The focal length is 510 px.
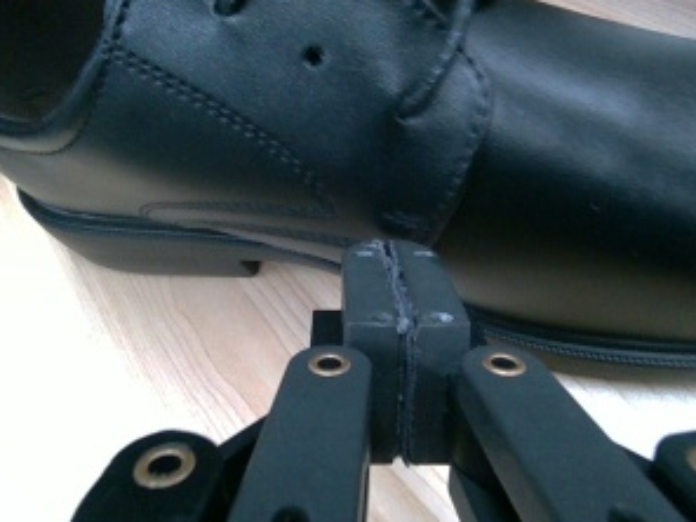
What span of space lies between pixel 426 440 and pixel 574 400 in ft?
0.088

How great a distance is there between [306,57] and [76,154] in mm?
52

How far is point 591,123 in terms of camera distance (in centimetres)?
9.6

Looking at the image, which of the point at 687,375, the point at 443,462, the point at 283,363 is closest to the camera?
the point at 443,462

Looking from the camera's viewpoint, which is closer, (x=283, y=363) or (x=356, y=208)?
(x=356, y=208)

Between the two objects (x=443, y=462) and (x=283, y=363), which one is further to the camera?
(x=283, y=363)

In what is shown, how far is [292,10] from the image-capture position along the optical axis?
0.088 metres

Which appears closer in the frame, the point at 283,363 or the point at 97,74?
the point at 97,74

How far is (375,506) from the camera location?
0.450 ft

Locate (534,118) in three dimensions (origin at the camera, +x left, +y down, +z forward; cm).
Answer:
(-3.5, -2.7, 9.6)

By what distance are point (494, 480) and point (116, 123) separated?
0.088m

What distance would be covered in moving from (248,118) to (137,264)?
0.358 feet

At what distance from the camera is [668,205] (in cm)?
11.0

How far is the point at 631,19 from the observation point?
192 mm

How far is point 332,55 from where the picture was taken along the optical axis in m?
0.091

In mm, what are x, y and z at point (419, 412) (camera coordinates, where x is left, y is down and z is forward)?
(-11, 24, 81)

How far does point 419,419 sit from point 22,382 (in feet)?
0.542

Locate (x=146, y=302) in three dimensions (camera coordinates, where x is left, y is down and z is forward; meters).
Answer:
(0.073, 0.015, 0.185)

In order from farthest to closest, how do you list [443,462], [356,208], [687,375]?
[687,375], [356,208], [443,462]

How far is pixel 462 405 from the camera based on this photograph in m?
0.073

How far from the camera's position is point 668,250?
0.114m

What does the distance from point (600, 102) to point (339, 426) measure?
7.7 cm

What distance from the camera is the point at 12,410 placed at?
178 millimetres
